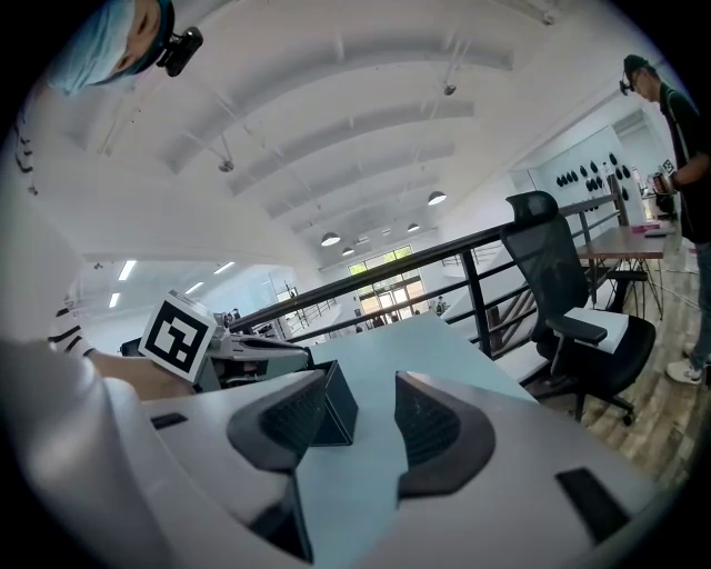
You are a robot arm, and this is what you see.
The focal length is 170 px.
- How far from the camera would you say the spot at (239,198) is? (Unit: feet)
- around 10.7 feet
- How far from the camera would you say the spot at (277,182) is? (Unit: feet)
- around 11.2 feet
- How far from the camera would you say the spot at (442,307) is? (Unit: feet)
- around 21.6 feet
- How far from the camera would you say the spot at (247,206) is? (Unit: feet)
- around 11.9 feet
- How far from the camera would you say the spot at (301,232) is? (Unit: feet)
- around 19.4 feet
